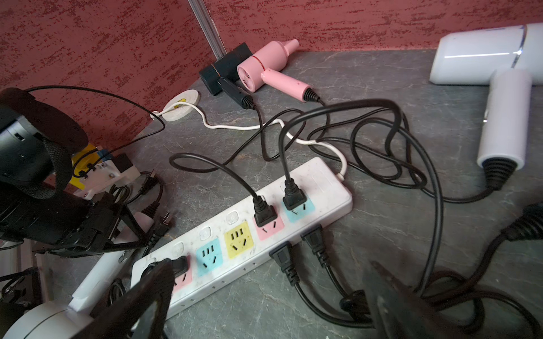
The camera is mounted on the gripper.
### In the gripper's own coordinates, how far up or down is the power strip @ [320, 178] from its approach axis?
down: 1.5 inches

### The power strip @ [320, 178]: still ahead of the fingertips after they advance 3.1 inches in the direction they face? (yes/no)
yes

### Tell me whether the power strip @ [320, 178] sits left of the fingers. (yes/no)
no

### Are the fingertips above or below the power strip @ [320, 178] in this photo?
below

